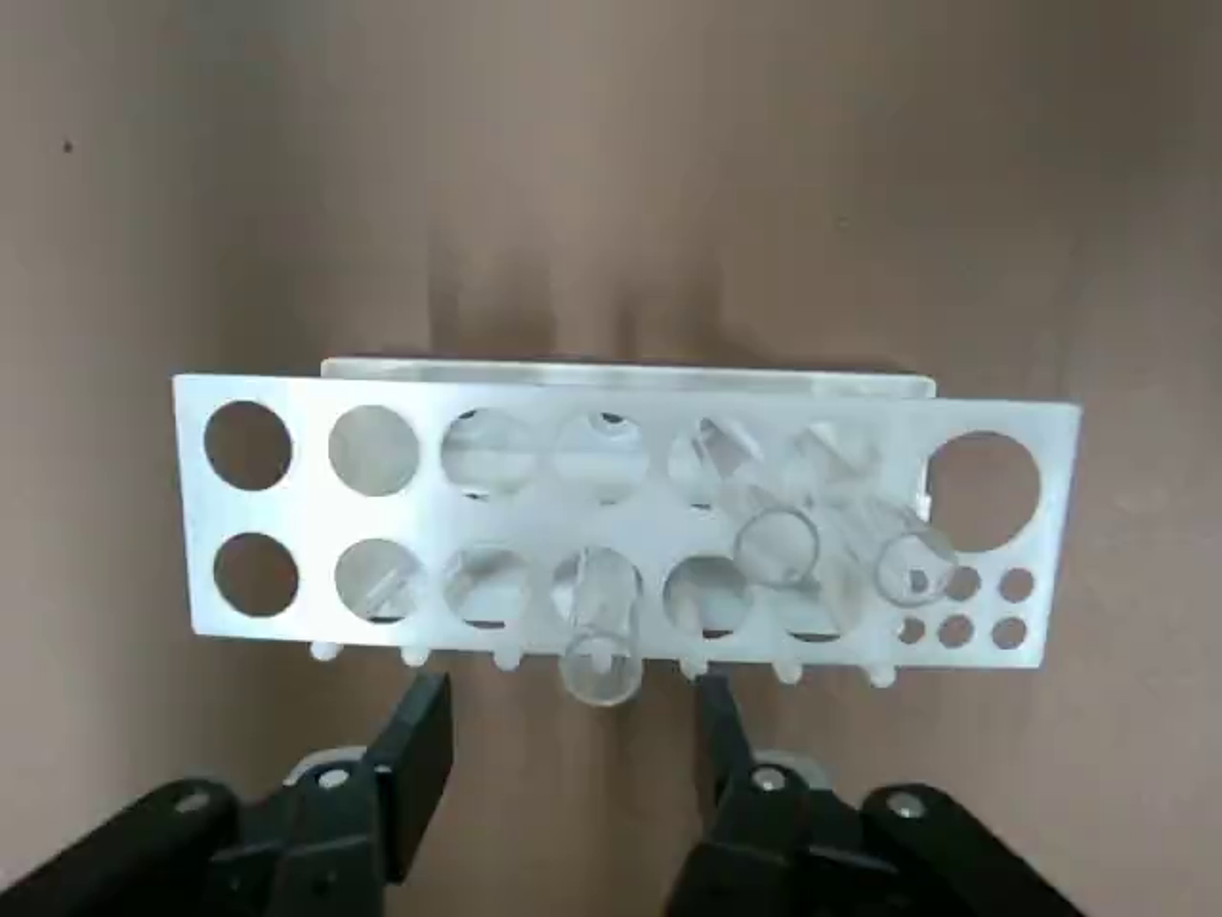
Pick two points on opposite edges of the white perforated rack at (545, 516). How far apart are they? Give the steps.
Physical span ≈ 22.1 cm
Edges: (183, 502), (1061, 537)
Span in the image = √((1061 - 183)² + (537 - 502)²) = 879 px
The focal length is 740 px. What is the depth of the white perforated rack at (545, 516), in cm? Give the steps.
Depth = focal length · physical span / span in the image = 740 · 22.1 / 879 = 18.6 cm
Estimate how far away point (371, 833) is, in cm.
9.7
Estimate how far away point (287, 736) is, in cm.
30.8
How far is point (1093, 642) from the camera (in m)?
0.290
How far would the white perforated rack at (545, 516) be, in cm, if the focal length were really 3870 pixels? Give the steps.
Depth = focal length · physical span / span in the image = 3870 · 22.1 / 879 = 97.3 cm
